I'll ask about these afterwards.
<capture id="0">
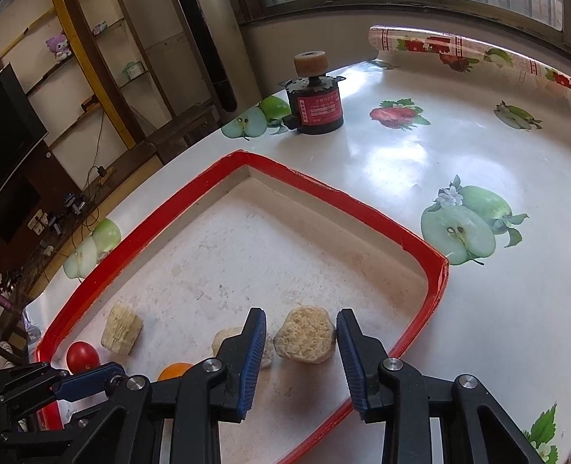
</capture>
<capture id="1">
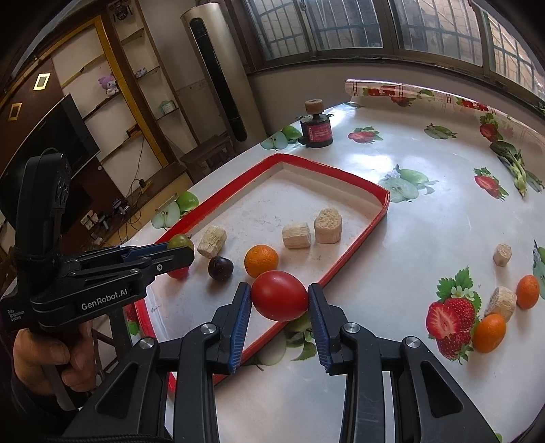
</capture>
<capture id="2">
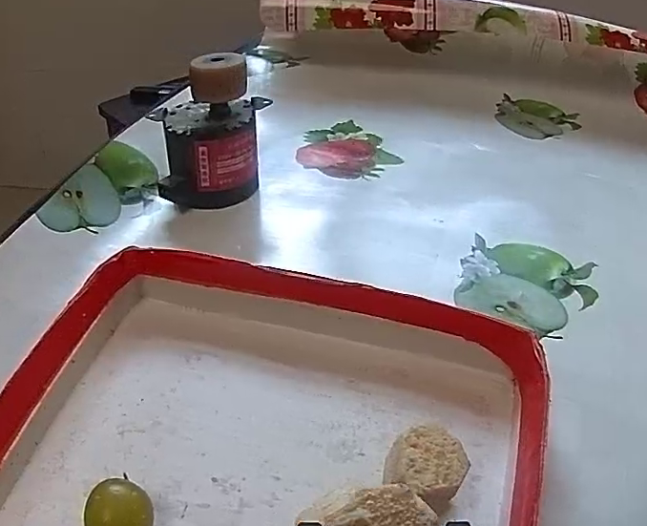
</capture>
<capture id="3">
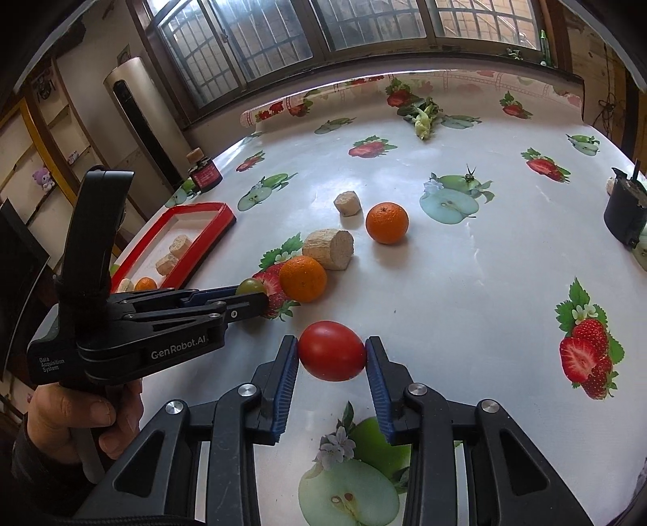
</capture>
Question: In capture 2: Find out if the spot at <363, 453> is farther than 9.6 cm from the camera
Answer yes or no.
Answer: yes

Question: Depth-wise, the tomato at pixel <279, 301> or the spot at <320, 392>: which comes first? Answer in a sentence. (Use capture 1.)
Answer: The tomato at pixel <279, 301> and the spot at <320, 392> differ in depth, and the closer of them is the tomato at pixel <279, 301>.

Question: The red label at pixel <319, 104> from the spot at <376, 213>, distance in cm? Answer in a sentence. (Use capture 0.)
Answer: The spot at <376, 213> lies at a distance from the red label at pixel <319, 104> of about 16.2 cm.

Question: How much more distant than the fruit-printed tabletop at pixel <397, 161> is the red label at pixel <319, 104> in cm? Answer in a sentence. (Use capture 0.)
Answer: Compared with the fruit-printed tabletop at pixel <397, 161>, the red label at pixel <319, 104> is farther from the lens by 3.3 cm.

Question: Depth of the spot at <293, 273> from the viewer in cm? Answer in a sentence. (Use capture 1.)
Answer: As far as I can tell, the spot at <293, 273> is 21.0 cm from the camera.

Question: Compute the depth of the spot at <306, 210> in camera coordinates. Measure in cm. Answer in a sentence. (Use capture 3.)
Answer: The camera is separated from the spot at <306, 210> by 27.8 cm.

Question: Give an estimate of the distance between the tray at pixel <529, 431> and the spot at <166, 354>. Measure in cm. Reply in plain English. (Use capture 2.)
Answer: Straight-line distance, the tray at pixel <529, 431> to the spot at <166, 354>: 16.3 cm.

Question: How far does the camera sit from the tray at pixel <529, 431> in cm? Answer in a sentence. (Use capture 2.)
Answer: The camera is separated from the tray at pixel <529, 431> by 21.1 cm.

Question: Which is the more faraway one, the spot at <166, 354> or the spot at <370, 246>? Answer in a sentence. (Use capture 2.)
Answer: Depth comparison of the spot at <166, 354> and the spot at <370, 246>: the farther is the spot at <370, 246>.

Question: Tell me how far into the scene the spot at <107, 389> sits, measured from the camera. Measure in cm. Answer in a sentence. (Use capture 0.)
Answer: From the lens, the spot at <107, 389> is about 11.6 cm away.

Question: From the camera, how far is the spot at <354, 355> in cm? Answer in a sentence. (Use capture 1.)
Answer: The camera is separated from the spot at <354, 355> by 6.2 cm.

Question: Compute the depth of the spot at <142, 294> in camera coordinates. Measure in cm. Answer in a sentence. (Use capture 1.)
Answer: From the lens, the spot at <142, 294> is about 10.4 cm away.

